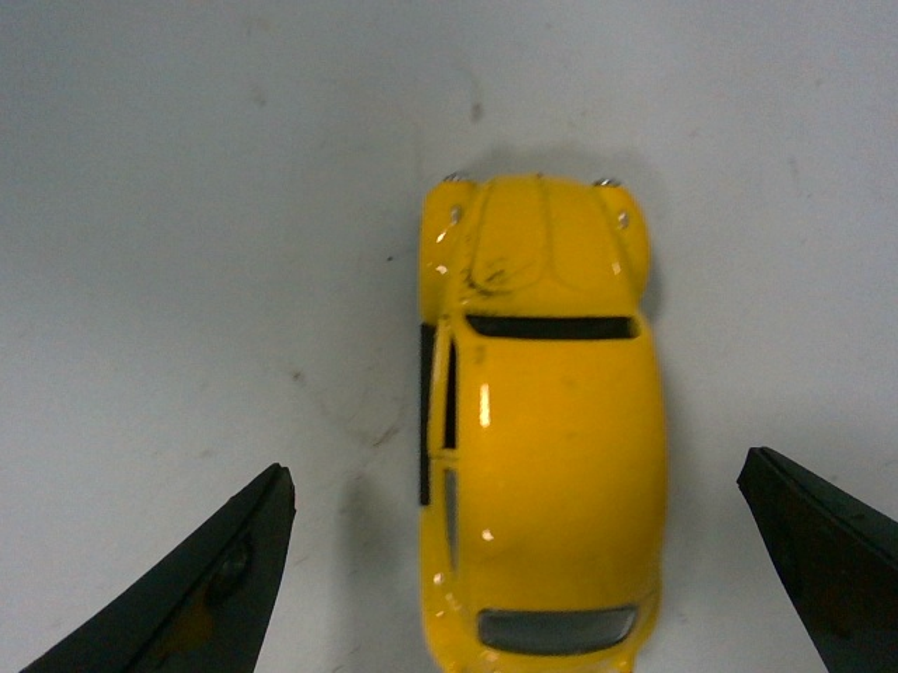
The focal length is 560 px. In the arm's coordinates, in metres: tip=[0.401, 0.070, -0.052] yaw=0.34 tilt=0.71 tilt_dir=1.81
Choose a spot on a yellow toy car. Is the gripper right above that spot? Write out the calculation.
Yellow toy car: at (540, 436)
Going straight down, the gripper lands at: (493, 468)
Offset right in the picture: about 0.004 m
Offset up in the picture: about 0.005 m
Picture right, in the arm's axes = (cos(yaw), sin(yaw)) = (cos(0.34), sin(0.34)) = (0.943, 0.333)
Picture up, in the arm's axes = (-sin(yaw), cos(yaw)) = (-0.333, 0.943)
Move = offset right * picture right + offset up * picture up = 0.004 * (0.943, 0.333) + 0.005 * (-0.333, 0.943) = (0.002, 0.006) m
Goal = tip + move = (0.401, 0.070) + (0.002, 0.006) = (0.403, 0.076) m
Length of the move = sqrt(0.002^2 + 0.006^2) = 0.006 m
Lined up (within 0.02 m)? 0.006 < 0.02, so yes
